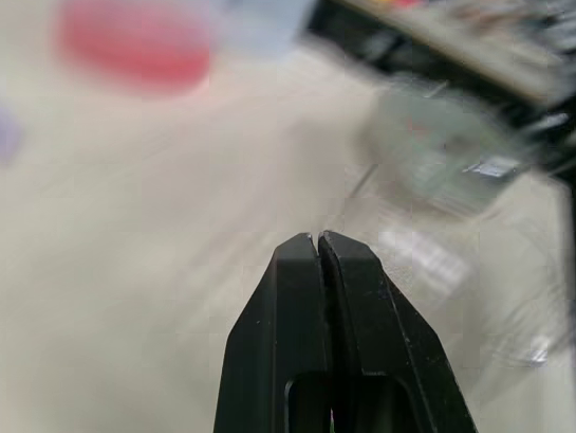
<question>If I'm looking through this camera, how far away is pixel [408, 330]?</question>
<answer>It's roughly 6.5 cm from the lens.</answer>
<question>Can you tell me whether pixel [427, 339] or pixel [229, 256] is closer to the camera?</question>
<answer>Pixel [427, 339] is in front.</answer>
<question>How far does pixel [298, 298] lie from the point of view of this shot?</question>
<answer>It's 6.8 cm away.</answer>
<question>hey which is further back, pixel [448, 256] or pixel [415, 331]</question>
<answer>Pixel [448, 256], by depth.</answer>
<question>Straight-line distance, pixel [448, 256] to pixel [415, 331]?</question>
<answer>37.6 cm or so.</answer>
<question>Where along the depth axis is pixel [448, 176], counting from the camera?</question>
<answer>It's about 42.3 cm away.</answer>
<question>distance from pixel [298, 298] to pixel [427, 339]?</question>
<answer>They're about 2.1 cm apart.</answer>
